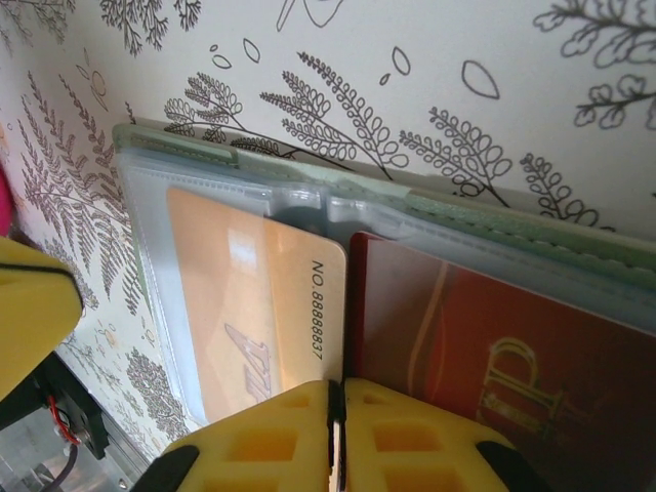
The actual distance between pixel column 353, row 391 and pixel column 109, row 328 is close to 18 cm.
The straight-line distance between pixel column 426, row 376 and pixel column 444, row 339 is 1 cm.
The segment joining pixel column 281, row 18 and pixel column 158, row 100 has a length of 5 cm.
